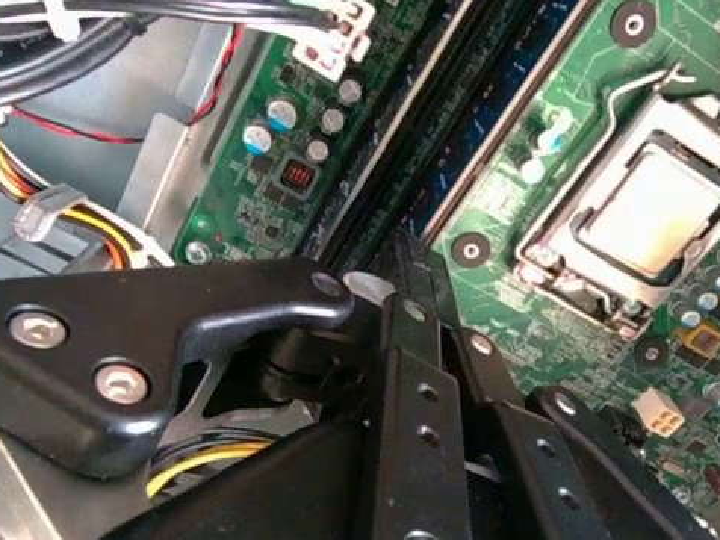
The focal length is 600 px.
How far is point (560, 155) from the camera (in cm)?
17.6
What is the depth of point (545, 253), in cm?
18.8
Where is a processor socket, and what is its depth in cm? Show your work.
Location: (667, 183)
Endpoints: (569, 306), (719, 112)
Size in pixels = sqrt((719 - 569)**2 + (306 - 112)**2) = 245 px
Physical size ~ 7.0 cm
Distance = focal length * physical size / size in pixels = 600 * 7.0 / 245 = 17.1 cm
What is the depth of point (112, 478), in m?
0.071
